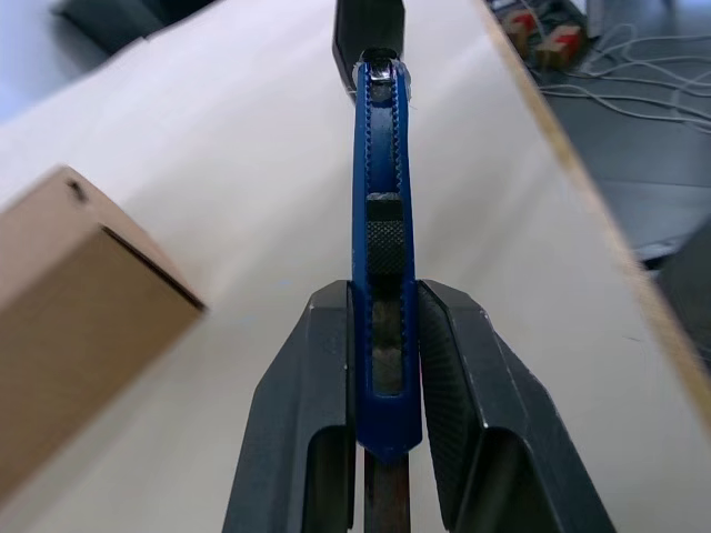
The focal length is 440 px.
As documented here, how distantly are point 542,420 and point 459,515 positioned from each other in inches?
0.81

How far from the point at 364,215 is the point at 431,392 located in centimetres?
4.4

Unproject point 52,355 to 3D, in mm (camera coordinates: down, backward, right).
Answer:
(33, -161, -113)

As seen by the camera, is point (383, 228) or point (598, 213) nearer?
point (383, 228)

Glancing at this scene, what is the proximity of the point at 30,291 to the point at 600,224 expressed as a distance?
200mm

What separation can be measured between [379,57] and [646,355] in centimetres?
11.7

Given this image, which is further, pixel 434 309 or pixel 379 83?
pixel 379 83

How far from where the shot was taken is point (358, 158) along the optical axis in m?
0.119

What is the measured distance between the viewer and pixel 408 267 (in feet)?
0.319

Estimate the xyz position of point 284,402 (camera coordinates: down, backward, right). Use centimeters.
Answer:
(2.0, -6.3, -1.0)

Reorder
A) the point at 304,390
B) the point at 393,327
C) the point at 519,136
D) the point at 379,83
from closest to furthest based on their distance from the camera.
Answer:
the point at 304,390
the point at 393,327
the point at 379,83
the point at 519,136

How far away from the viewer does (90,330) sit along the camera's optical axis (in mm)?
166

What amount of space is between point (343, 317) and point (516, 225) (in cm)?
11.8

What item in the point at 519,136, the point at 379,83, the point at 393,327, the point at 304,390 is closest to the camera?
the point at 304,390

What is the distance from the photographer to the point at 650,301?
5.08 inches

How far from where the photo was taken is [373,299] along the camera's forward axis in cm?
9.3

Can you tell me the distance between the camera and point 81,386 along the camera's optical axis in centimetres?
17.6

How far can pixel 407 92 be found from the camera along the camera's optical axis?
0.129m

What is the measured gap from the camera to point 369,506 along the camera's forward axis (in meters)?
0.082

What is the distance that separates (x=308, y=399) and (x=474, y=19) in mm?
341

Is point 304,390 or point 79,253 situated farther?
point 79,253

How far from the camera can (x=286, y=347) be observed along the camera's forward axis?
73 millimetres

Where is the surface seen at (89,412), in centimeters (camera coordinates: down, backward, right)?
(6.3, -18.6, -11.4)
